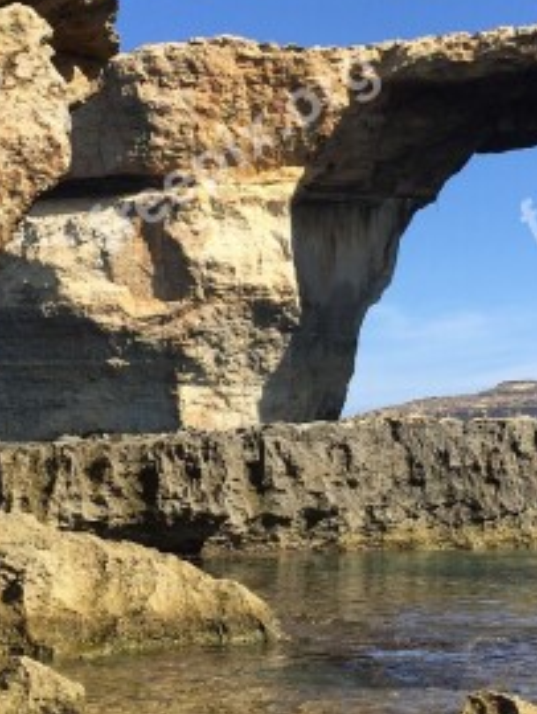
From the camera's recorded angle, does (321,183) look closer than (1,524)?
No

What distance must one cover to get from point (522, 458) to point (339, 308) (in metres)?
12.2

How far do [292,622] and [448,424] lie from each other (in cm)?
1463

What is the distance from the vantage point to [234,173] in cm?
3651

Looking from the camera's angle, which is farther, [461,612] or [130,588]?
[461,612]

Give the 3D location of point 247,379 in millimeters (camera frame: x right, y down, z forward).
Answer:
(-551, 576, 36943)

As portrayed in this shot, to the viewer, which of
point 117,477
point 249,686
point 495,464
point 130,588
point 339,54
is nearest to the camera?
point 249,686

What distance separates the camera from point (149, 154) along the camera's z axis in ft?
119

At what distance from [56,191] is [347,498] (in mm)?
14793

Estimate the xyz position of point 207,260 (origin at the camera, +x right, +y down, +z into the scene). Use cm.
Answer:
(-156, -248, 3578)

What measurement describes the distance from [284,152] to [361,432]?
1125 centimetres

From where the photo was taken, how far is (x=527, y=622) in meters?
14.2

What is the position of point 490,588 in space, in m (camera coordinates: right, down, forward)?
(2.86, 2.97, 18.22)

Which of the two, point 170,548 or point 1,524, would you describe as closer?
point 1,524

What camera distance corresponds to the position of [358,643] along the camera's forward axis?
12.4 meters

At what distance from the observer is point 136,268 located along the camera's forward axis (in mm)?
36462

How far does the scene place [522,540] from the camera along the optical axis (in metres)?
27.3

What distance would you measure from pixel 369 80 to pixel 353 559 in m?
15.5

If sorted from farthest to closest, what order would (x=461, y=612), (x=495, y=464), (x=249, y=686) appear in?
(x=495, y=464), (x=461, y=612), (x=249, y=686)

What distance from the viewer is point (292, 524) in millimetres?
26179

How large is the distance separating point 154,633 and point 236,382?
83.2ft

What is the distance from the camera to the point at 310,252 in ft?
127

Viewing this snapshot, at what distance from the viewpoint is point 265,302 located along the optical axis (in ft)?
119
